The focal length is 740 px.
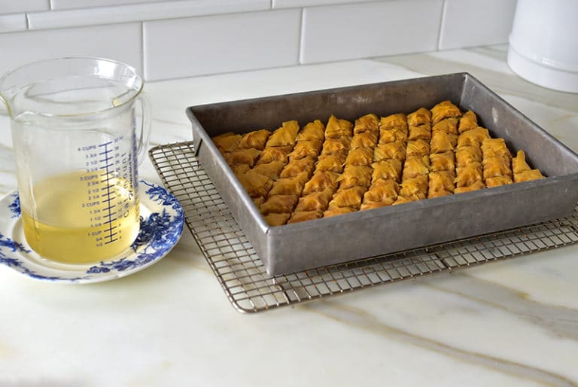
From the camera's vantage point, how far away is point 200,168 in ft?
3.48

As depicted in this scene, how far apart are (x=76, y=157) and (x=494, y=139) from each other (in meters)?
0.61

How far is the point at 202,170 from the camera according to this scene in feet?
3.47

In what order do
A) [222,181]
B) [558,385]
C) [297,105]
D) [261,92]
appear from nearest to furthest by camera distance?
[558,385]
[222,181]
[297,105]
[261,92]

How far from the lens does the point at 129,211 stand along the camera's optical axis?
34.0 inches

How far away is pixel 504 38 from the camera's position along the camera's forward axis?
5.26 ft

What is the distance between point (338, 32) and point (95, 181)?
738mm

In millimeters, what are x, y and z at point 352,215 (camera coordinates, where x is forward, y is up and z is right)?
(822, -25, 71)

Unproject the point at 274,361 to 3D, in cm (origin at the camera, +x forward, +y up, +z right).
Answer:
(77, -18, -2)

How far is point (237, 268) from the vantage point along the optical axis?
34.9 inches

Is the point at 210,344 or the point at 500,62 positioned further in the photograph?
the point at 500,62

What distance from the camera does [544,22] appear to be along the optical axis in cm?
136

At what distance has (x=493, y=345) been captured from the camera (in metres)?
0.81

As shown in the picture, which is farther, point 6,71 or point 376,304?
point 6,71

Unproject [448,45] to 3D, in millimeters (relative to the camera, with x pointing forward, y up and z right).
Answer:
(1554, 313, 336)

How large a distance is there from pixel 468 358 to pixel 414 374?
0.07 meters

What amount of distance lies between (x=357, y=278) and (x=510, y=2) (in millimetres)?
930

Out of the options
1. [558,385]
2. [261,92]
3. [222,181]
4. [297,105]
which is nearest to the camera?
[558,385]

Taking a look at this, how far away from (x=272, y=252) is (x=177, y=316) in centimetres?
13

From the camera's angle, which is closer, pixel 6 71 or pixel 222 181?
pixel 222 181

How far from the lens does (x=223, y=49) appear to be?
1.35m

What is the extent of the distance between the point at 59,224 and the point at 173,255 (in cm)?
16

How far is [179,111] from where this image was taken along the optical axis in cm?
126
